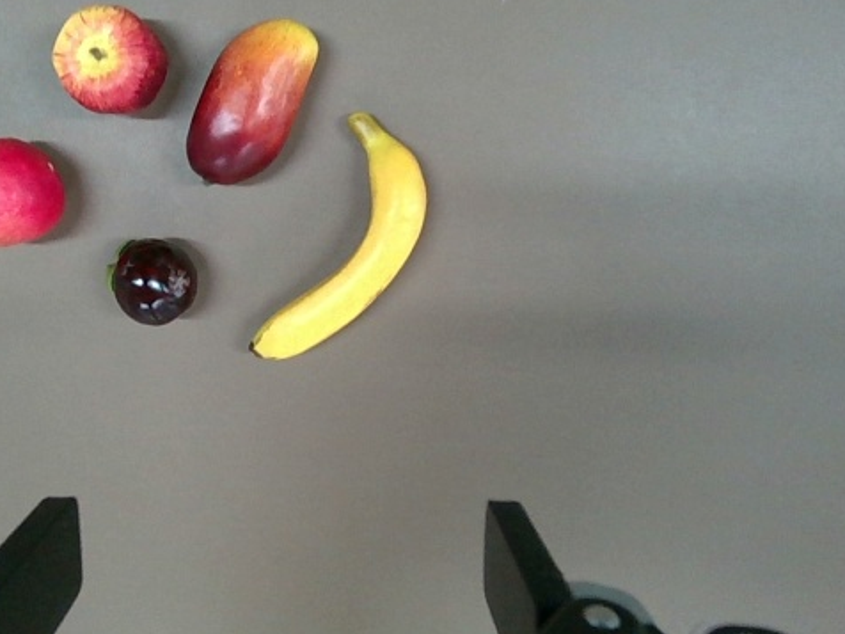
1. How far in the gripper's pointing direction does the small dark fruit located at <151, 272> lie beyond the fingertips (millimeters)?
313 mm
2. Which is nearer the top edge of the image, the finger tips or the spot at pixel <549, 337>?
the spot at pixel <549, 337>
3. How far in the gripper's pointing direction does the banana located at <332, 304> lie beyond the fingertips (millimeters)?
326 mm
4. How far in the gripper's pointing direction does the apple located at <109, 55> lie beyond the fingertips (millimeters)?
289 mm
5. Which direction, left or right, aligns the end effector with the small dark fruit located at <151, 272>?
left
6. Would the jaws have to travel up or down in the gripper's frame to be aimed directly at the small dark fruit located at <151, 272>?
up
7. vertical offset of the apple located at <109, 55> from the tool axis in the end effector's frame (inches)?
7.0 in up
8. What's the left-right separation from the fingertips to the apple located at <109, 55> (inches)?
5.0 in left
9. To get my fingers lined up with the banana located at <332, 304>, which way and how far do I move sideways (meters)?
0.015 m right
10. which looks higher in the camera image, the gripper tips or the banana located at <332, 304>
the banana located at <332, 304>
